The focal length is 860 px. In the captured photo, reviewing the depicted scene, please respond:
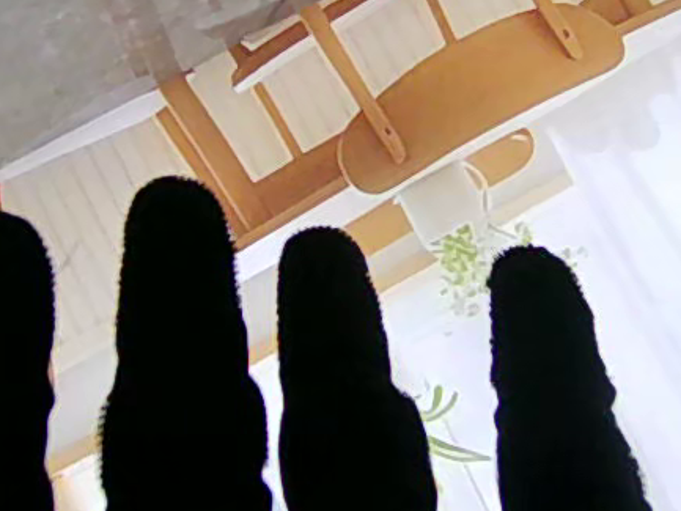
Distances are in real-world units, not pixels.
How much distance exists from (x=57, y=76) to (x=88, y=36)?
4.2 centimetres

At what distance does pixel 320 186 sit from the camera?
1.645 feet

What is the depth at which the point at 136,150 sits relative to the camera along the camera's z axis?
52.7 cm

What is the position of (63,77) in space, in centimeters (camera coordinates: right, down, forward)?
(-12.8, -8.4, 40.6)

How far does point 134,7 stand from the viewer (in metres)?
0.356

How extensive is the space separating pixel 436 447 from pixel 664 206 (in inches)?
7.03

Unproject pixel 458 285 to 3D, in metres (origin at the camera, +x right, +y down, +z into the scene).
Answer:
(0.066, 0.016, 0.475)

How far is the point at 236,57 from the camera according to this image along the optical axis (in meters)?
0.518

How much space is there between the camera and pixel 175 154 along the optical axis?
52.4 centimetres

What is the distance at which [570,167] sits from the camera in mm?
466

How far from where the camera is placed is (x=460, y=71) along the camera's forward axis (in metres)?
0.483

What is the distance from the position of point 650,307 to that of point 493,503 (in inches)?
5.20

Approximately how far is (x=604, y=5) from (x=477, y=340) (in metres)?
0.205

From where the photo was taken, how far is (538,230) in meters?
0.466

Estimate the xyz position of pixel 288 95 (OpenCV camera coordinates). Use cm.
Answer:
(-3.0, -9.7, 51.3)

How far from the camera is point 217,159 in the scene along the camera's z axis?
51.9 centimetres
